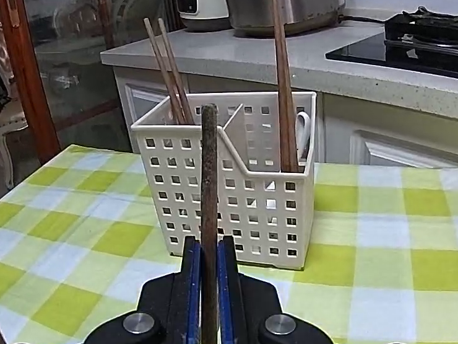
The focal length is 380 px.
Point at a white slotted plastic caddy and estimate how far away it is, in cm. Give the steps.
Position in the image: (265, 206)
Edges: (148, 180), (314, 180)
Span in the image = 314 - 148 = 166 px
Actual span ≈ 14.8 cm
Distance = focal length × actual span / span in the image = 380 × 14.8 / 166 = 33.9 cm
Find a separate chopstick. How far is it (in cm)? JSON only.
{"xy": [285, 100], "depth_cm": 34.0}
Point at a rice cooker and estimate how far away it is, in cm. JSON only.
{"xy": [203, 8], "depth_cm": 113.4}
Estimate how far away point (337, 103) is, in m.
0.634
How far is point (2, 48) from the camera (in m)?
2.852
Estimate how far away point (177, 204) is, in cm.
35.2
